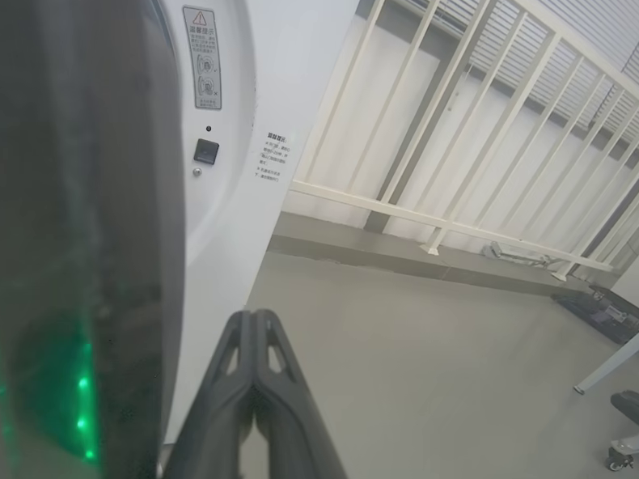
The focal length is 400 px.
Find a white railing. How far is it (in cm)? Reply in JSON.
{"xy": [566, 173], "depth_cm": 168.4}
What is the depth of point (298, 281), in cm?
125.6
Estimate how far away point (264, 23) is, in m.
0.334
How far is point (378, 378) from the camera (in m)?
0.949
